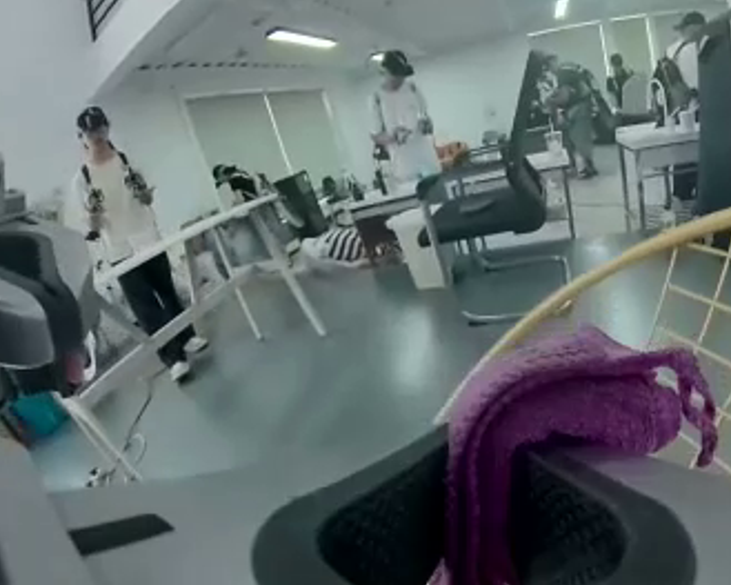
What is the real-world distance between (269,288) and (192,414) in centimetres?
146.8

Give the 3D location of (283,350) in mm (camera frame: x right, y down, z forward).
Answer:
(-443, 306, 1882)

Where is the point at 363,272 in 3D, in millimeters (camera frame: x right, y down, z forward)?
(-19, -140, 2443)

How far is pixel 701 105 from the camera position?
32.19 inches

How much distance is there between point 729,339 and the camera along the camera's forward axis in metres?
0.68

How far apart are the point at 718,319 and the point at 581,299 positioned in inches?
21.73

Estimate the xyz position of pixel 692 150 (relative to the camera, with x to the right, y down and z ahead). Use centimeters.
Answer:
(175.1, -80.0, 118.4)

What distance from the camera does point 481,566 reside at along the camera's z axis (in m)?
0.09

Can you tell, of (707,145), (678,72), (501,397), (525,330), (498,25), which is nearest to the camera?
(501,397)

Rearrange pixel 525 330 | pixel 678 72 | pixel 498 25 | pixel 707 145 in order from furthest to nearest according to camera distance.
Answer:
pixel 498 25 > pixel 678 72 > pixel 707 145 > pixel 525 330

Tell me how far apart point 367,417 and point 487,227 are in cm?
78.8

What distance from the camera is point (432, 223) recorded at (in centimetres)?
121.2

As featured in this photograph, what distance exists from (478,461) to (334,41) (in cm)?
495.1

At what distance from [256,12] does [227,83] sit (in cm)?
167.6

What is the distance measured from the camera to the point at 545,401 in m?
0.09

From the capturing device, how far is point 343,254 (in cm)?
267.0

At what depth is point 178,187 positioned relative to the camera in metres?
4.21

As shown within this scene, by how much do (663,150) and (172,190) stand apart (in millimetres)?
4952

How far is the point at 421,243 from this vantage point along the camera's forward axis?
129.7 centimetres

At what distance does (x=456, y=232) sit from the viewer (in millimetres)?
1184

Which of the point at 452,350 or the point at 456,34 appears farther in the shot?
the point at 456,34

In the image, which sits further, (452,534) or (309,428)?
(309,428)

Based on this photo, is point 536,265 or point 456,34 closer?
point 536,265
